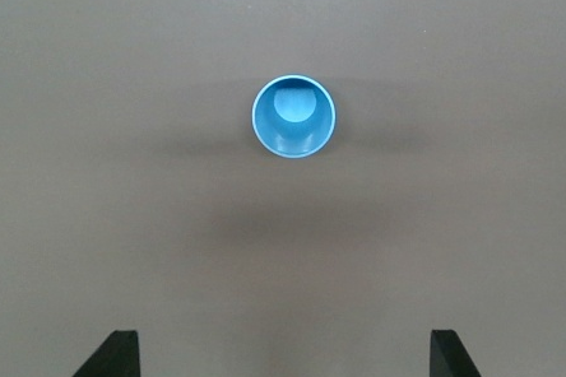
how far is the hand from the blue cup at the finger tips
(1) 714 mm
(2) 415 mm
2
